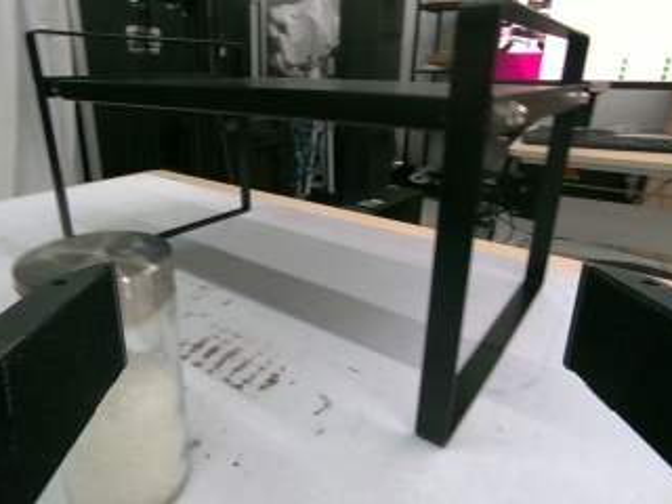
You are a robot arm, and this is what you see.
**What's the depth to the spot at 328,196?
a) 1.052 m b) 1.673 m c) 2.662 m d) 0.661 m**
c

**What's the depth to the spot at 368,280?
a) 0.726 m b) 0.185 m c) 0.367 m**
c

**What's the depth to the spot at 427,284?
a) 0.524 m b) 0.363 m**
b

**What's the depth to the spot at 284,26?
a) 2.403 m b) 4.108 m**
a

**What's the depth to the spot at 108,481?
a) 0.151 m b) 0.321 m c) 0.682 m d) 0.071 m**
a

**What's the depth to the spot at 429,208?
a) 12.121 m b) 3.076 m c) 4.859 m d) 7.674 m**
b

